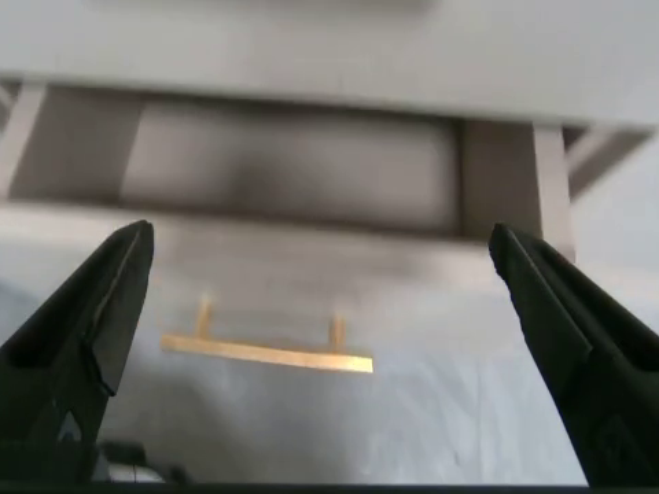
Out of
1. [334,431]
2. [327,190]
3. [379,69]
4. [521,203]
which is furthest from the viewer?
[334,431]

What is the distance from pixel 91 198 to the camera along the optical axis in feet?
1.11

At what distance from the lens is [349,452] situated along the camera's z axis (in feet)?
2.08

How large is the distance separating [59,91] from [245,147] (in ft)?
0.54

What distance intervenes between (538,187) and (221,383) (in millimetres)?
545

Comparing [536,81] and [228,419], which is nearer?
[536,81]

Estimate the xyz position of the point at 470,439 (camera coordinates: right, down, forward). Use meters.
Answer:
(0.195, 0.270, 0.644)

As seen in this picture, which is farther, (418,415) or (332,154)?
(418,415)

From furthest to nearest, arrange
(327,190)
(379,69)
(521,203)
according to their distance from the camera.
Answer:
(327,190) > (521,203) > (379,69)

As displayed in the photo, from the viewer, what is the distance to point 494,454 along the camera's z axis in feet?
2.09

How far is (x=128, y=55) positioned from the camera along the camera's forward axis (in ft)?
0.66

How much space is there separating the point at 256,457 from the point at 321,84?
1.889 ft

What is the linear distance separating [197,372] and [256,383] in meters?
0.09

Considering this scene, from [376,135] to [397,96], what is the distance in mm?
200

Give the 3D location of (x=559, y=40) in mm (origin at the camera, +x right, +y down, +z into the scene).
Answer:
(92, -83, 188)

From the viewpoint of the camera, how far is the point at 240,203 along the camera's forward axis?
0.39m

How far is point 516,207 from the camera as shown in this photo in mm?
287

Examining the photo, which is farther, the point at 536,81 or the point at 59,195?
the point at 59,195

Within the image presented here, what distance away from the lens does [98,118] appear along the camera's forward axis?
332 mm

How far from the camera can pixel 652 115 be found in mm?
230

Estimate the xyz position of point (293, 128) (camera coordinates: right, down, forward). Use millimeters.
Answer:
(-35, -111, 420)

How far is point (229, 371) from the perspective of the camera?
67.1 cm

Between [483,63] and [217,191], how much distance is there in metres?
0.26
